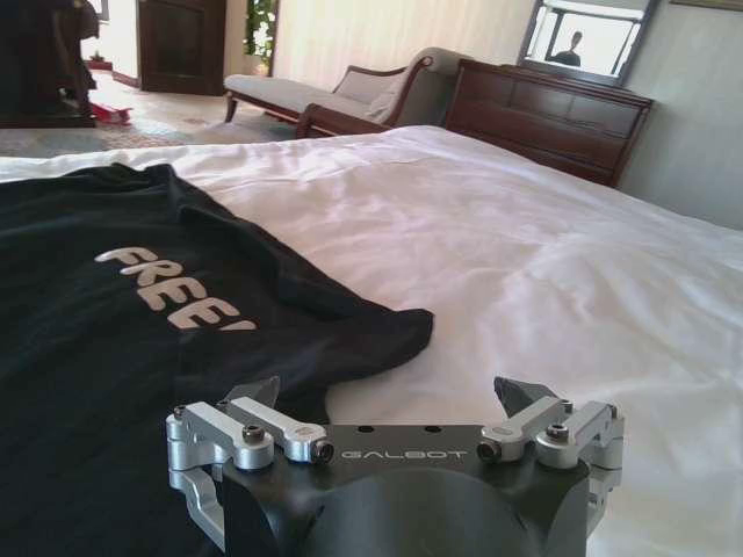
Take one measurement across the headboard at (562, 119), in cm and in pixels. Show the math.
Real size ≈ 111.1 cm
Endpoints: (457, 85), (632, 143)
Size in pixels = √((632 - 457)² + (143 - 85)²) = 184 px
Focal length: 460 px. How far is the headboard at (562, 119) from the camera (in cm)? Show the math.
Distance from the camera = focal length · real size / size in pixels = 460 · 111.1 / 184 = 277.8 cm
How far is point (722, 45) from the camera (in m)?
2.536
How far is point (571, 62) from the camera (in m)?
2.933
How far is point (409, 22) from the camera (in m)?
3.503
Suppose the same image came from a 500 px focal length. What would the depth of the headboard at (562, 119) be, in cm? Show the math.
Distance from the camera = focal length · real size / size in pixels = 500 · 111.1 / 184 = 301.9 cm
